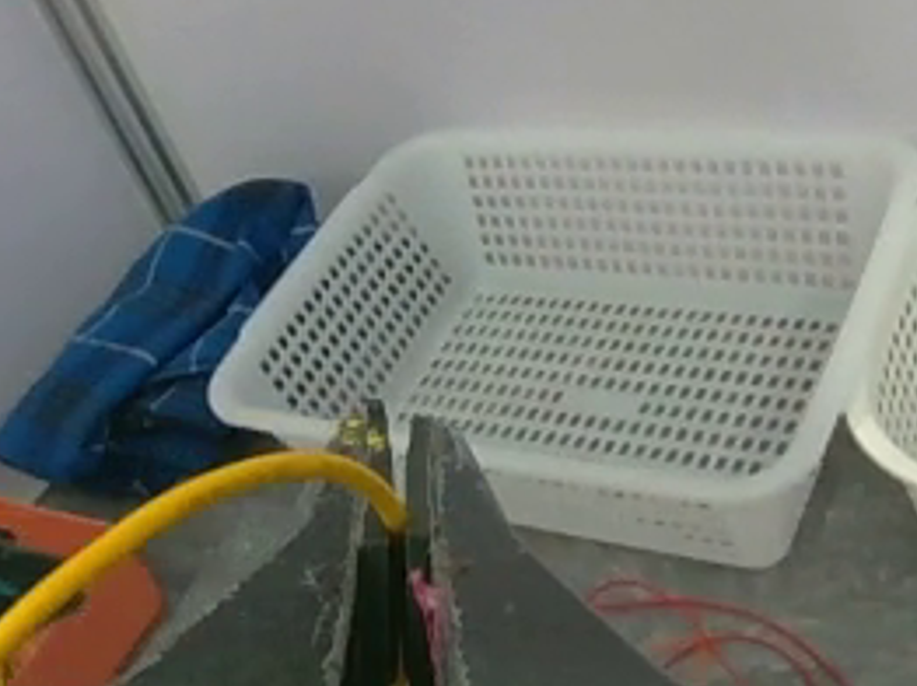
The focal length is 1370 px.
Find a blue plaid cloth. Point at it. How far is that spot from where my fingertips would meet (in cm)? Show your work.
Where the fingertips would meet: pixel (403, 453), depth ≈ 14.9 cm
Blue plaid cloth: pixel (120, 418), depth ≈ 85.1 cm
Forward = object depth − fingertip depth = 85.1 − 14.9 = 70.2 cm
Right of the fingertips ≈ -18.5 cm
Down from the fingertips ≈ 7.6 cm
Distance = √(forward² + right² + down²) = √(70.2² + (-18.5)² + 7.6²) = 73.0 cm
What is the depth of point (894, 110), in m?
0.746
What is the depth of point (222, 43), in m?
0.964
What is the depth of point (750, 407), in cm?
75.9
